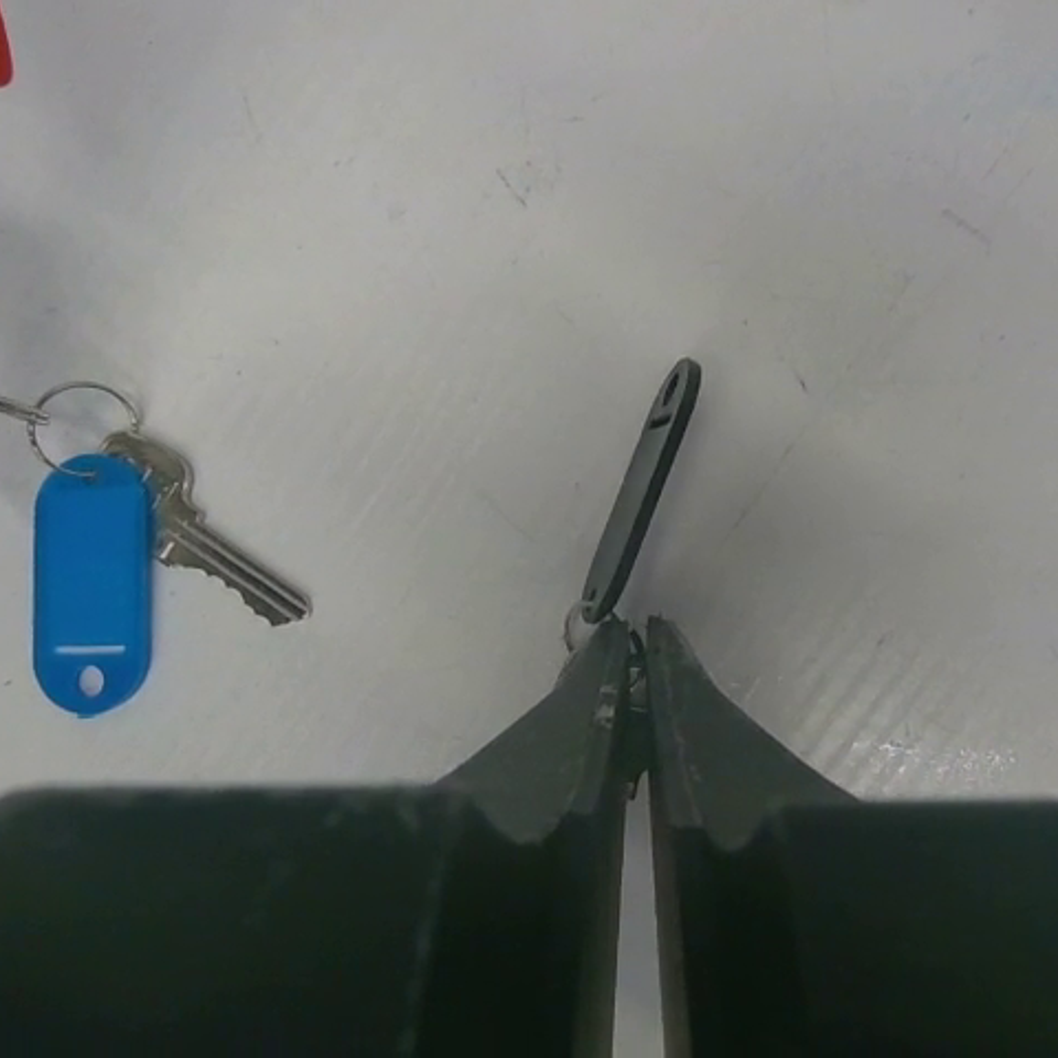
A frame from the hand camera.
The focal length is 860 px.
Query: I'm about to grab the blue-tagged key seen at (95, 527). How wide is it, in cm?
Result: 2.2 cm or so.
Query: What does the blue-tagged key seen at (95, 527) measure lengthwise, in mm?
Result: Best guess, 49 mm.
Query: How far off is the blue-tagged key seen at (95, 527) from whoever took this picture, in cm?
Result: 16.1 cm.
